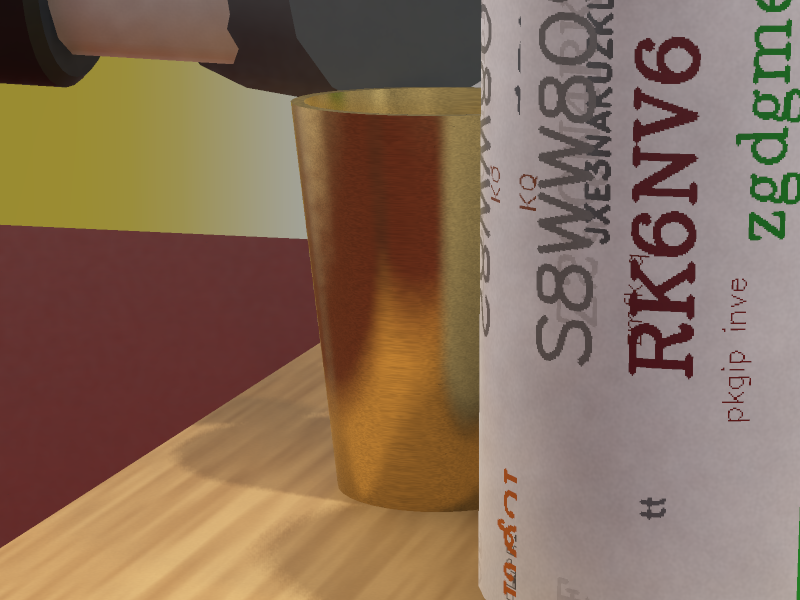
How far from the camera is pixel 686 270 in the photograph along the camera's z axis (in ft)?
1.185

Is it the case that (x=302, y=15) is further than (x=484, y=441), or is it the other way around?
(x=302, y=15)

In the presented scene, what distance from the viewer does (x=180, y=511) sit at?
0.483 m

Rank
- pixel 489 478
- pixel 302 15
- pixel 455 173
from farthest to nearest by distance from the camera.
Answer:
pixel 302 15 > pixel 455 173 > pixel 489 478

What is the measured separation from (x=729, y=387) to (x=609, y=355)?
2.1cm

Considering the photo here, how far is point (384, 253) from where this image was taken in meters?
0.466

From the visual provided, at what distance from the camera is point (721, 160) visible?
1.171 ft

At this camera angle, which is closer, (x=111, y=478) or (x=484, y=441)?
(x=484, y=441)

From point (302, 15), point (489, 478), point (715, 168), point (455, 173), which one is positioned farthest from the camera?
point (302, 15)

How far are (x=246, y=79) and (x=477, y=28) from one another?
7.1cm

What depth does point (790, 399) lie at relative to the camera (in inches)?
14.43

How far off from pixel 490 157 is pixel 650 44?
0.044 meters

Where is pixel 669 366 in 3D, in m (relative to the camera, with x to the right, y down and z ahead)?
(0.047, 0.012, 0.365)

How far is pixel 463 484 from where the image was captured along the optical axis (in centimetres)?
48.1

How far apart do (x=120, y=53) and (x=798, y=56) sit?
24.8 cm

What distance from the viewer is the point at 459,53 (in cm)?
52.9

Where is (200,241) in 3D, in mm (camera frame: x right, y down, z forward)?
(-513, -150, 5417)

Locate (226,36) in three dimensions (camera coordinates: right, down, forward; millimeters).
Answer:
(-44, -67, 539)

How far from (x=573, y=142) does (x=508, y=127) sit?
0.057 ft

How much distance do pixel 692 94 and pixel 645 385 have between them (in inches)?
2.02

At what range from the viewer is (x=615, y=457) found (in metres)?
0.371

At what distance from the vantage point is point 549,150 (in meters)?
0.370

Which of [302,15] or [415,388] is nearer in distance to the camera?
[415,388]
